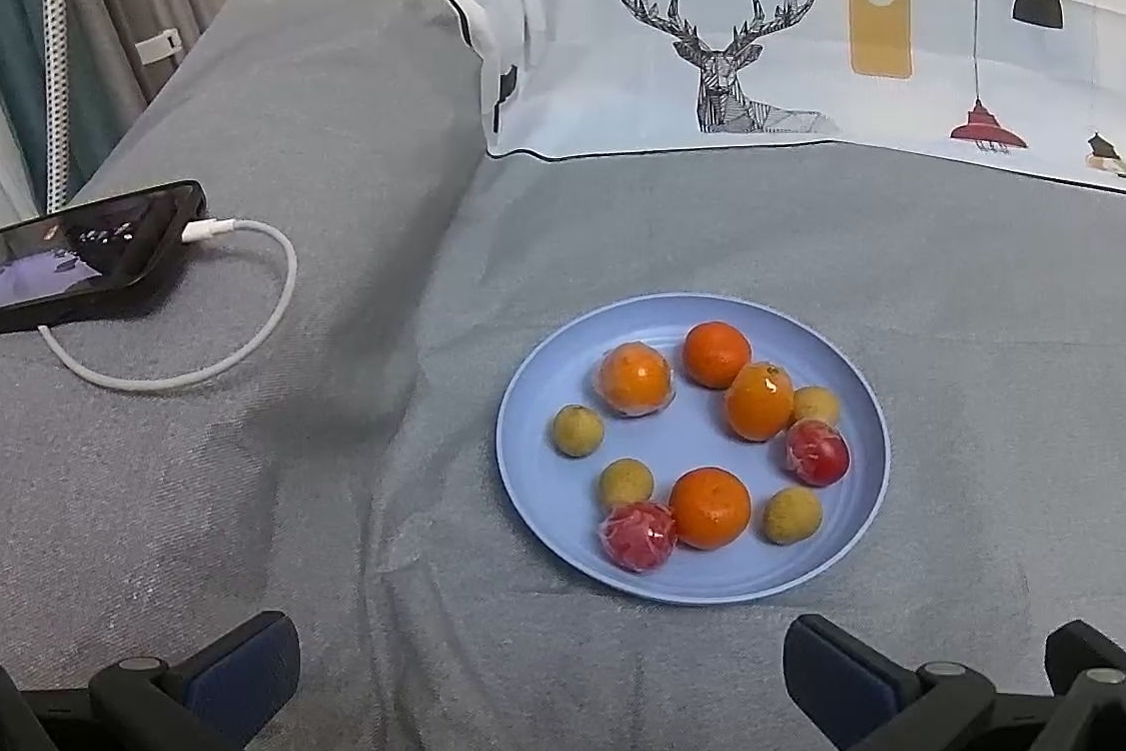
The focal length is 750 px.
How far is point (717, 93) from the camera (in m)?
0.609
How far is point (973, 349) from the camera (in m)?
0.409
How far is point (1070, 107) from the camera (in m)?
0.543
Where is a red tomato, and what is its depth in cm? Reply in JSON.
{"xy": [815, 452], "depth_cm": 34.7}
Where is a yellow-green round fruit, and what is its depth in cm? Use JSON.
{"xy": [793, 515], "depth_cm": 33.1}
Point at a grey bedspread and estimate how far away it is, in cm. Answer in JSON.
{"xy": [1120, 393], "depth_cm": 37.3}
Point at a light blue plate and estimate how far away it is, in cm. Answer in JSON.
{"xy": [553, 492], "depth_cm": 36.8}
